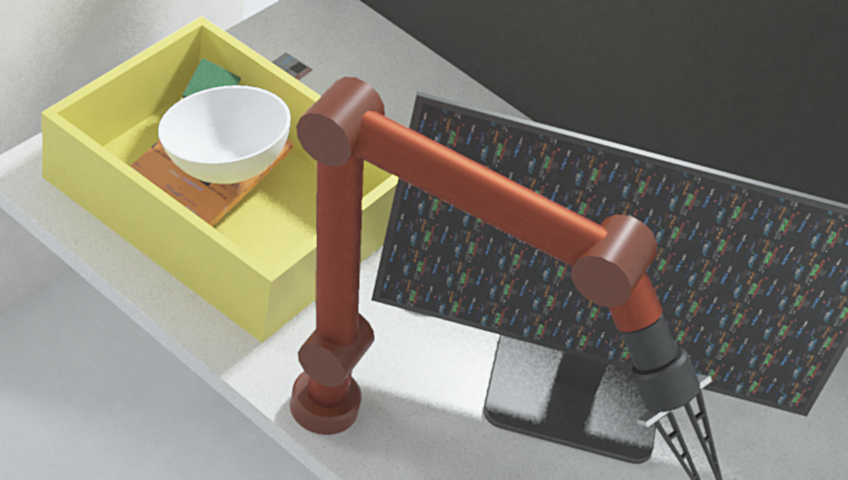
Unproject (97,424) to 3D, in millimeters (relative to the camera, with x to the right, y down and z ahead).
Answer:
(-539, 304, 2599)

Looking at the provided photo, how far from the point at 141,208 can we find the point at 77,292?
2.681ft

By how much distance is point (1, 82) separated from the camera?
2.347 meters

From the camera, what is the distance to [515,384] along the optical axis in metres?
2.013

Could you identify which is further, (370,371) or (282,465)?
(282,465)

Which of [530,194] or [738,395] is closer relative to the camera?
[530,194]

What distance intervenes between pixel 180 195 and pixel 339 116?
567 mm

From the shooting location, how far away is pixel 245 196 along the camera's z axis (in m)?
2.167

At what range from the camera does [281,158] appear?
2.161m

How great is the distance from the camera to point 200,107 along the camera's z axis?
2120 mm

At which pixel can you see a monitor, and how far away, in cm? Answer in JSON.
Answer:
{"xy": [708, 276], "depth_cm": 182.7}

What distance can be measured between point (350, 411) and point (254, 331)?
7.06 inches

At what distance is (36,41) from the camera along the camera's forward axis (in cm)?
235.4

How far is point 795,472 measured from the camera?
6.578 ft

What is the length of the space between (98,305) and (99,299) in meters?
0.014

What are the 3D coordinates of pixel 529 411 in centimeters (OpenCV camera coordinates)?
(13.3, 21.6, 198.7)

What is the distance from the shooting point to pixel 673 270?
1831 mm
